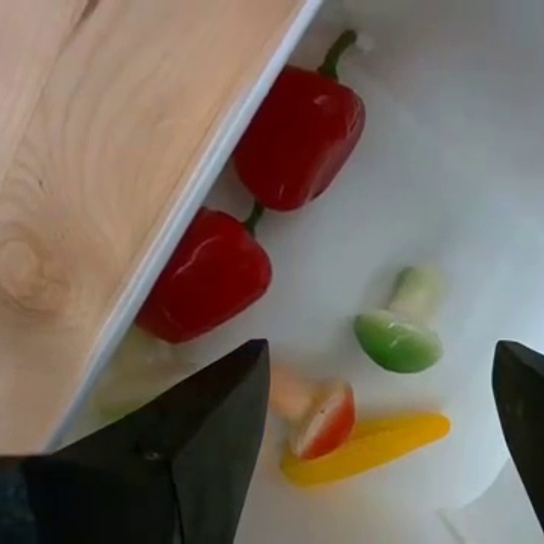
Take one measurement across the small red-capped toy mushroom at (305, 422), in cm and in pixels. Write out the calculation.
Real span ~ 2.6 cm
Opposite edges: (297, 455), (316, 382)
Span in pixels = sqrt((316 - 297)**2 + (455 - 382)**2) = 75 px
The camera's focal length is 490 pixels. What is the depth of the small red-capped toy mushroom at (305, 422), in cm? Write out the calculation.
Distance = focal length * real span / span in pixels = 490 * 2.6 / 75 = 17.0 cm
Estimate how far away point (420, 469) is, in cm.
20.5
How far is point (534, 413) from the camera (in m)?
0.086
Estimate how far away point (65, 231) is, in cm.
12.9
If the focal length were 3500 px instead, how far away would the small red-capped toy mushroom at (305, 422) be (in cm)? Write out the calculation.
Distance = focal length * real span / span in pixels = 3500 * 2.6 / 75 = 121.3 cm
